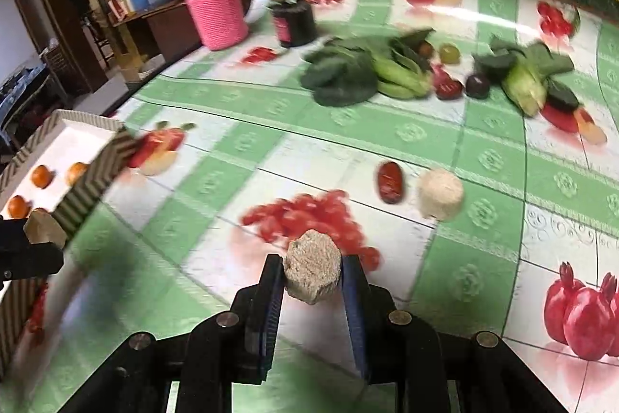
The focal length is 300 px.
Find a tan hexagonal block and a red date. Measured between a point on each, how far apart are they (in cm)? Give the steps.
Tan hexagonal block: at (313, 272), depth ~ 11.2 cm
Red date: at (389, 177), depth ~ 17.7 cm
Gap in the image plane ~ 6.2 cm
Depth gap = 17.7 - 11.2 = 6.5 cm
Total distance = sqrt(gap in the image plane**2 + depth gap**2) = sqrt(6.2**2 + 6.5**2) = 9.0 cm
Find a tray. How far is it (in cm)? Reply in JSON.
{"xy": [82, 135], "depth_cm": 31.4}
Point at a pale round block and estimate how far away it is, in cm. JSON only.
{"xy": [439, 193], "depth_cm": 15.8}
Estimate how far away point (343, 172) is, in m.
0.21
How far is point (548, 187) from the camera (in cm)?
16.5
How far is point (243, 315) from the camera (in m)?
0.08
